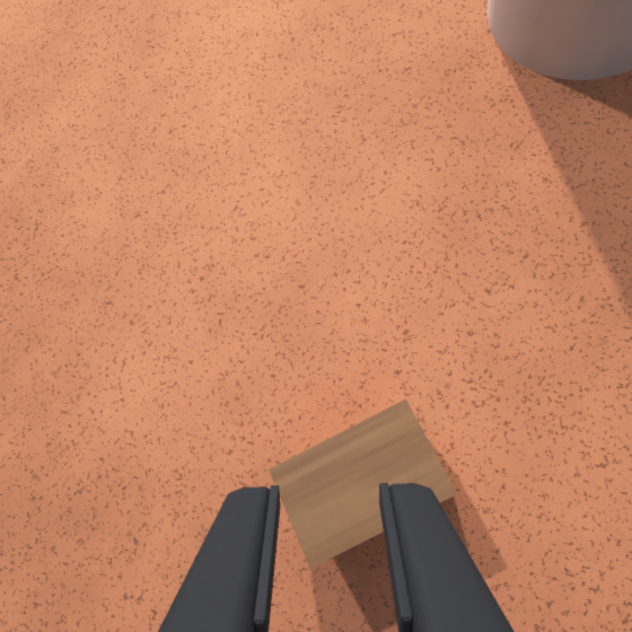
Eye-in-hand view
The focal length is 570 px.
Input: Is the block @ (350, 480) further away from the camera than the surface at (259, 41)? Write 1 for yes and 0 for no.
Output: 0
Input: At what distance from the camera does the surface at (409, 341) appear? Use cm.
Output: 20.0 cm
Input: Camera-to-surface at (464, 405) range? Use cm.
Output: 18.9 cm
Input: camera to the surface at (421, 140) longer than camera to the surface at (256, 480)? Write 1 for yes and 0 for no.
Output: 1
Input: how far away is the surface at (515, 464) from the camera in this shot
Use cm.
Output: 18.1 cm
